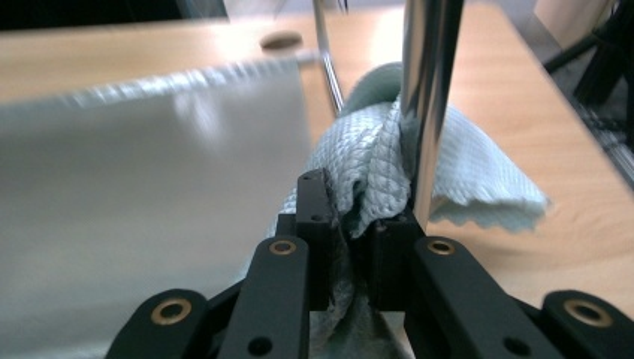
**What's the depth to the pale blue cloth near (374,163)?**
8.7 cm

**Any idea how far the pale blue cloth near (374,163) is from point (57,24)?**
162.2 cm

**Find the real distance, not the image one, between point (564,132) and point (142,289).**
28.6 cm

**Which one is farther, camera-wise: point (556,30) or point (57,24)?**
Point (556,30)

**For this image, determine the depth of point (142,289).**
17.5 cm

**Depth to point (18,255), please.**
20.0 cm

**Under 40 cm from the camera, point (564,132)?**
Yes

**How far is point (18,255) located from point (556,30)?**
212.5 cm

